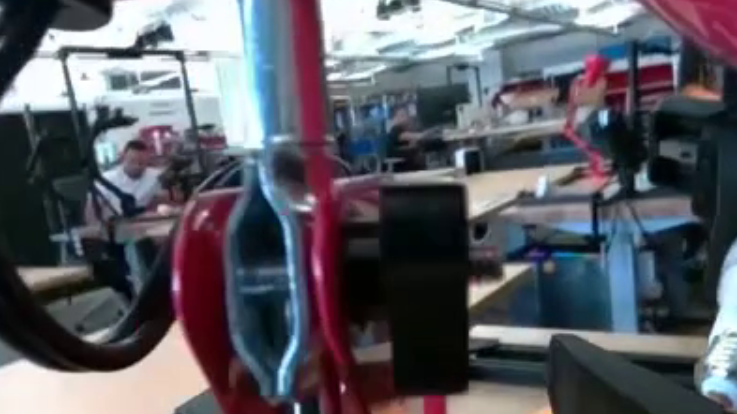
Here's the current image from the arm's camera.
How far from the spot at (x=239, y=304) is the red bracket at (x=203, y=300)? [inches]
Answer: 0.2 in
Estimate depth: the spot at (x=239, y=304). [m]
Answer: 0.068 m
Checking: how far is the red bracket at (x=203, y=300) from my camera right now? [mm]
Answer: 70 mm
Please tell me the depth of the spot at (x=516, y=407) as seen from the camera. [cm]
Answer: 61.1 cm
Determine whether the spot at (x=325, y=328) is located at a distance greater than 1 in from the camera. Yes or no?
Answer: Yes
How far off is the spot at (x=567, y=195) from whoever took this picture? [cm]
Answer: 220.3 cm
